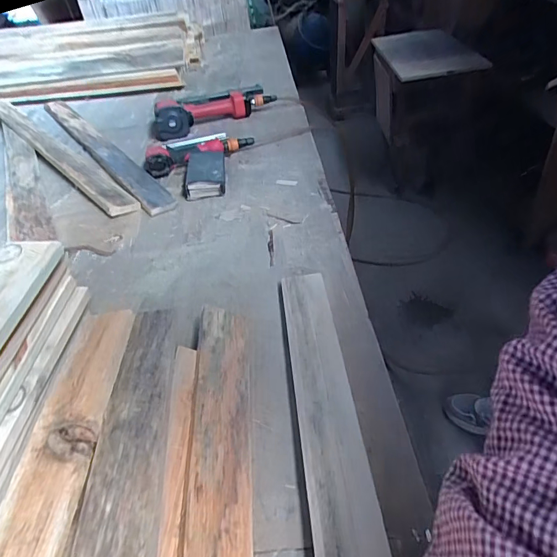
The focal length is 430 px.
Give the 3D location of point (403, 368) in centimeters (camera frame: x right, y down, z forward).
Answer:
(34.2, 24.8, 116.6)

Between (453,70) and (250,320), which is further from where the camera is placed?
(453,70)

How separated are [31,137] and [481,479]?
1.158 metres

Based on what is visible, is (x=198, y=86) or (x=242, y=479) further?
(x=198, y=86)

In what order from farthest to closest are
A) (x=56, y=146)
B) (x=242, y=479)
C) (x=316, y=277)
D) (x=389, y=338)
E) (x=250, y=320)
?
(x=389, y=338) → (x=56, y=146) → (x=316, y=277) → (x=250, y=320) → (x=242, y=479)

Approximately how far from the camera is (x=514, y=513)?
0.225 m

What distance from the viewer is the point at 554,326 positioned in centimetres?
24.5

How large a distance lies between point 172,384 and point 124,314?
108 millimetres

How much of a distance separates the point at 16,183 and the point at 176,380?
0.677 m

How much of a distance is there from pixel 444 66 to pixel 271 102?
2.806 ft

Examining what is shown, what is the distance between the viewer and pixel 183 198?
0.819 metres

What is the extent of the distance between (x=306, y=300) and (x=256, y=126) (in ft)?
2.112

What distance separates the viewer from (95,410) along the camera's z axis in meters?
0.387

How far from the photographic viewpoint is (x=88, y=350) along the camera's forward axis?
450 mm

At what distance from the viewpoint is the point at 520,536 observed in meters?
0.220

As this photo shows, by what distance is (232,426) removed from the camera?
42.0cm

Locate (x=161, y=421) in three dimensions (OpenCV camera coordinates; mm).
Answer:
(-107, 131, 389)

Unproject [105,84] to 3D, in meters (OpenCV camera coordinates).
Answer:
(-0.536, -0.603, 1.320)

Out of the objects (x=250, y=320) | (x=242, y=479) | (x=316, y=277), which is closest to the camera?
(x=242, y=479)

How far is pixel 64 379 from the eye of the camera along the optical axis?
1.389 feet

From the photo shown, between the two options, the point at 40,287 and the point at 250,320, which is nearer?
the point at 40,287

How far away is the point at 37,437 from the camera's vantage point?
1.240ft

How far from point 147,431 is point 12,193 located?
69.3 cm
